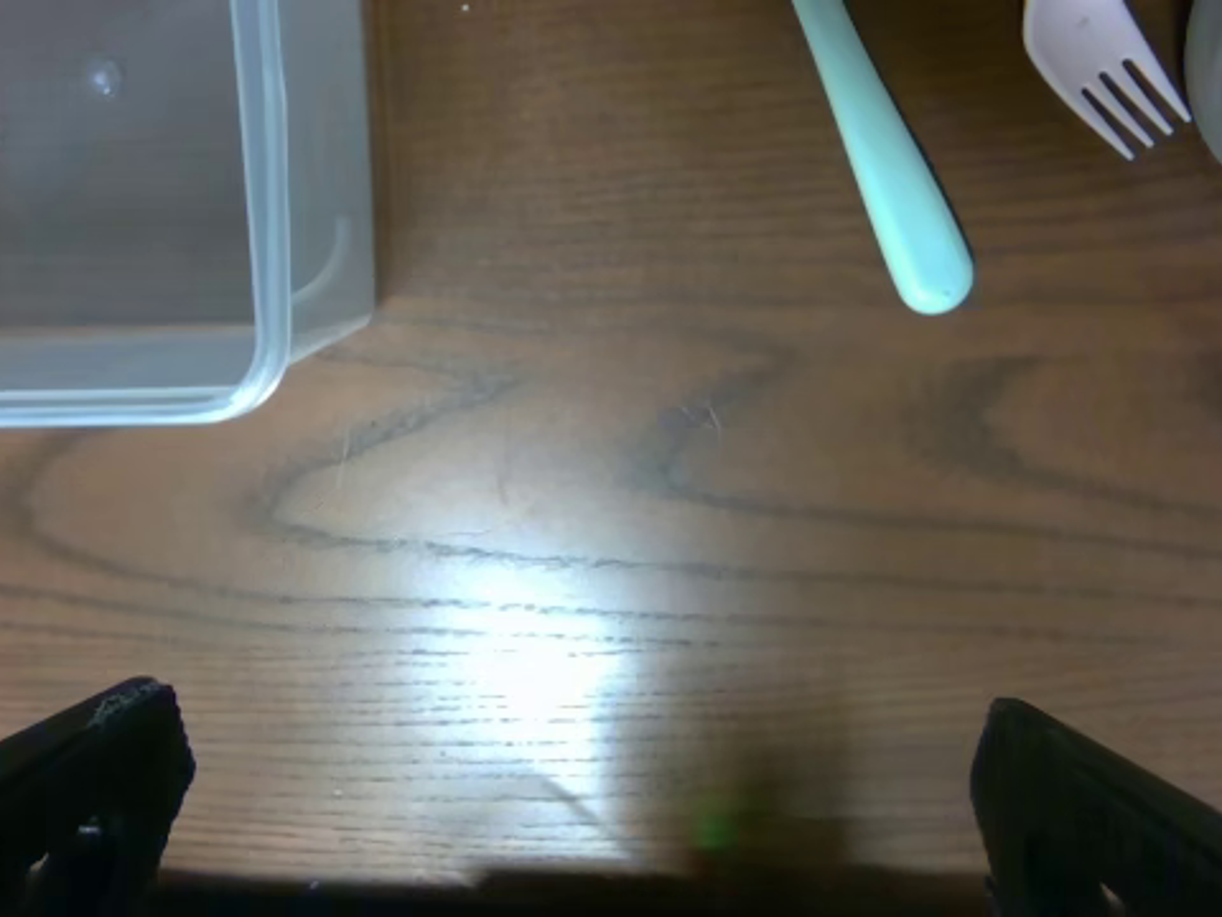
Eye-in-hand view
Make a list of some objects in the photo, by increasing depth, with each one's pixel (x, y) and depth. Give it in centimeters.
white plastic fork: [1083, 49]; 22.2 cm
mint green utensil handle: [927, 255]; 23.9 cm

